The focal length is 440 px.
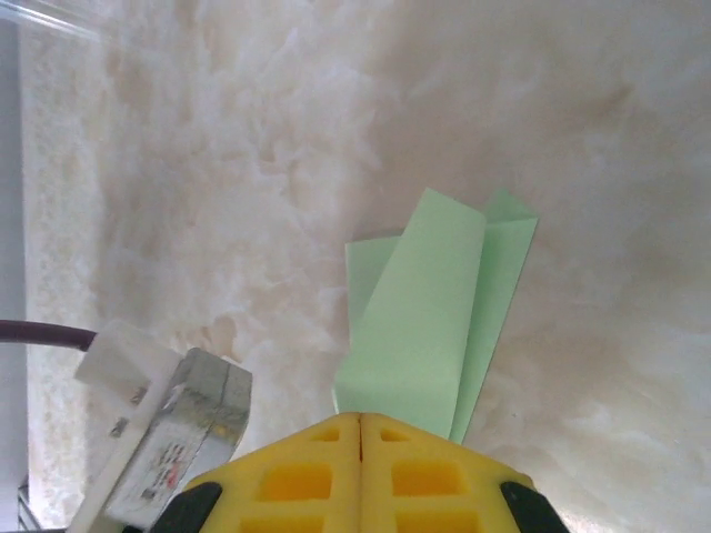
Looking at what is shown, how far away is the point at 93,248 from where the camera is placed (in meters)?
0.405

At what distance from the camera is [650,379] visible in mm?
113

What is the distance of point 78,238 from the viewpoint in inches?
17.24

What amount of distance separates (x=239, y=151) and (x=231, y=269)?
2.57 inches

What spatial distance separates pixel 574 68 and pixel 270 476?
131 millimetres

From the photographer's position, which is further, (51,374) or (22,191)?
(22,191)

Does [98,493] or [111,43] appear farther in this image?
[111,43]

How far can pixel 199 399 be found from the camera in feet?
0.394

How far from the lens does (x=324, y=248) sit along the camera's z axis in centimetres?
19.5

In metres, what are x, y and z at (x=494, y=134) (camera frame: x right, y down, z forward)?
(0.045, -0.044, 0.141)

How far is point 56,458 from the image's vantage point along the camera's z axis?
0.506 meters

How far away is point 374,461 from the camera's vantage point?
0.070 meters

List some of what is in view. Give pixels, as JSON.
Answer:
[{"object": "paper", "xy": [428, 301]}]

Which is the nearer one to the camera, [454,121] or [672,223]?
[672,223]

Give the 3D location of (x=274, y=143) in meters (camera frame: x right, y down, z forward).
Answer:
(-0.040, -0.064, 0.219)

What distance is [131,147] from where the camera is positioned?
0.342 meters

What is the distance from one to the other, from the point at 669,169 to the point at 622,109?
0.020m

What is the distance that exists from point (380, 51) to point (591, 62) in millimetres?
81
